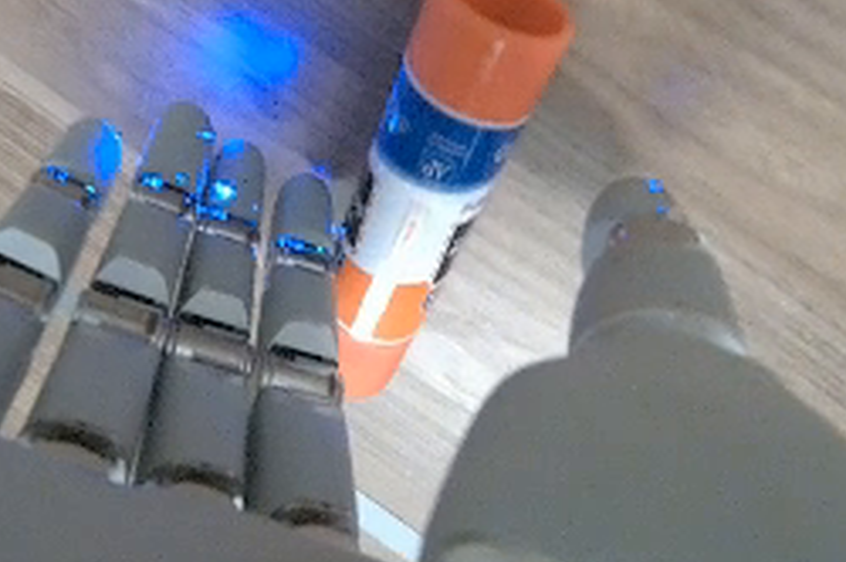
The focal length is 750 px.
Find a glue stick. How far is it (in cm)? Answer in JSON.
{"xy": [492, 35], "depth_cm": 12.8}
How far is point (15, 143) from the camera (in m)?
0.239
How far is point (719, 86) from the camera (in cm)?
14.2
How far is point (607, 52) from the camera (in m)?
0.147
